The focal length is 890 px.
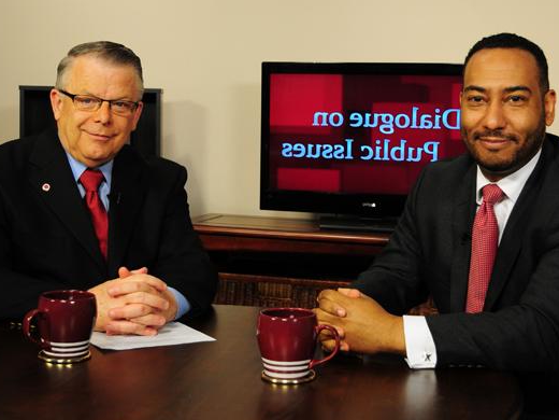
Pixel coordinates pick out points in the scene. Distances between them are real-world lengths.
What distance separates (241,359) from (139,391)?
260 mm

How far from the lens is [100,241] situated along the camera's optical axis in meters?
2.23

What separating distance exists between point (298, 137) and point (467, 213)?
184cm

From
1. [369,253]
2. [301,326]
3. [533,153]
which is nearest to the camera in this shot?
[301,326]

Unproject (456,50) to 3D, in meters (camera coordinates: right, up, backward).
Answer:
(0.77, 0.69, -3.84)

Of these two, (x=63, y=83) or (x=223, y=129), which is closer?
(x=63, y=83)

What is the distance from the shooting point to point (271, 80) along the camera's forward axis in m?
3.76

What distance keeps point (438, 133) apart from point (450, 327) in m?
2.13

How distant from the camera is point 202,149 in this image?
13.7ft

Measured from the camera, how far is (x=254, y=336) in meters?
1.74

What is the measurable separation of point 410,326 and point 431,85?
85.7 inches

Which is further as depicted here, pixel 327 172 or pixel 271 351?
pixel 327 172

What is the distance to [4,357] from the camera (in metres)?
1.54

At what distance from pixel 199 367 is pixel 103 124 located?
0.94 m

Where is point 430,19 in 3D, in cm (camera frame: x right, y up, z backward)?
(66, 83, -387)

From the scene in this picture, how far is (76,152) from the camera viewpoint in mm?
2283

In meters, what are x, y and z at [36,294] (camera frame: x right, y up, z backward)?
(-0.51, -0.18, -1.86)

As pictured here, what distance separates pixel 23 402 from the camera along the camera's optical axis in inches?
50.6

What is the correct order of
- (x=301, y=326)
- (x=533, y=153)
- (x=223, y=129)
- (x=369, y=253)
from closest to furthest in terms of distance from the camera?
1. (x=301, y=326)
2. (x=533, y=153)
3. (x=369, y=253)
4. (x=223, y=129)

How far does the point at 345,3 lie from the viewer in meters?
3.97

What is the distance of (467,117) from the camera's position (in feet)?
6.57

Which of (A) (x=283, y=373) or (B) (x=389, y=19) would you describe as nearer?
(A) (x=283, y=373)

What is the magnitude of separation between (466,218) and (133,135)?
7.76ft
